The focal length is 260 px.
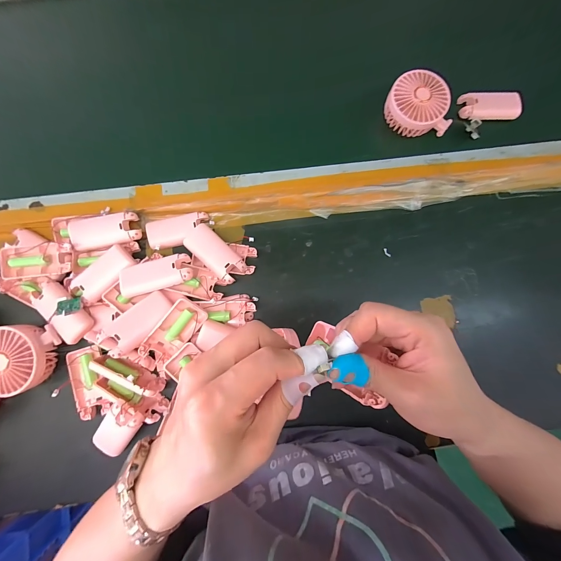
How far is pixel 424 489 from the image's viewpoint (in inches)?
9.71

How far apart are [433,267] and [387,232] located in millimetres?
91

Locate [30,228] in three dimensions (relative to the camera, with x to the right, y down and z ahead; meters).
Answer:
(-0.377, -0.079, 0.388)

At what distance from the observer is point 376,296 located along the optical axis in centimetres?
40.8

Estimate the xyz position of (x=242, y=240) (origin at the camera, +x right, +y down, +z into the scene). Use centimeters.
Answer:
(-6.1, -6.3, 40.6)

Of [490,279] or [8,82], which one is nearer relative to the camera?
[490,279]

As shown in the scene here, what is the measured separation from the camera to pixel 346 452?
0.970ft

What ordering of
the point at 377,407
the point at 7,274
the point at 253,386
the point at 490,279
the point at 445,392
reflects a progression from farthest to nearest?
the point at 490,279
the point at 7,274
the point at 377,407
the point at 445,392
the point at 253,386

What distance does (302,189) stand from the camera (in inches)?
15.62

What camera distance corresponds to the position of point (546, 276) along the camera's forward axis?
41.5 cm

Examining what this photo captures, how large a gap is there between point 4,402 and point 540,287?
2.718 ft

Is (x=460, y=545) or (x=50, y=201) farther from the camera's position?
(x=50, y=201)

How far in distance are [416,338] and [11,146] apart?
3.214 ft

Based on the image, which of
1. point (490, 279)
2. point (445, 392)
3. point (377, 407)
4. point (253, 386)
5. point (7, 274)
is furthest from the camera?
point (490, 279)

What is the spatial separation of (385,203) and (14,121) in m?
0.891

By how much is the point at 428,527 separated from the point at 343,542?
71 millimetres

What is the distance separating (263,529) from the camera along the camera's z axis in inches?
8.62

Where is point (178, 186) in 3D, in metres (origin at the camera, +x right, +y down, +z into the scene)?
(-0.156, -0.143, 0.393)

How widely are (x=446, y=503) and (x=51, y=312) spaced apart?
19.87 inches

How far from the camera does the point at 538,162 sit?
0.393m

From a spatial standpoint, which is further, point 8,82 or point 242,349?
point 8,82

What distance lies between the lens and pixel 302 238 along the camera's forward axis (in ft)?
1.344

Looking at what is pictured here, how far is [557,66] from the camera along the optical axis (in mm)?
517
